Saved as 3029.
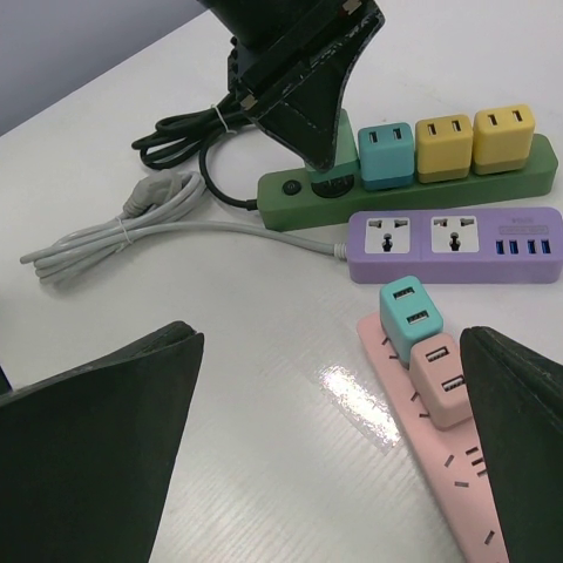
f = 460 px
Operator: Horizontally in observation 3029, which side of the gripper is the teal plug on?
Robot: right
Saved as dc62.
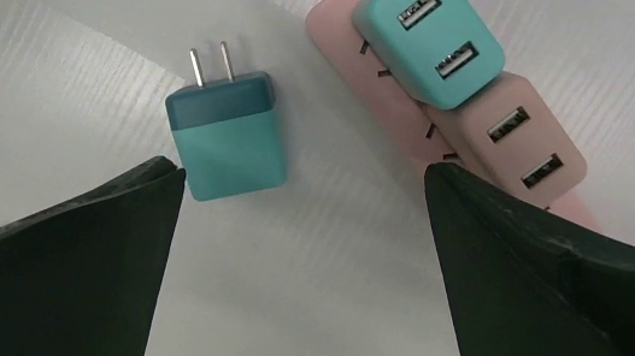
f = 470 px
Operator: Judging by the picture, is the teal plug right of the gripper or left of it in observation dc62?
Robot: right
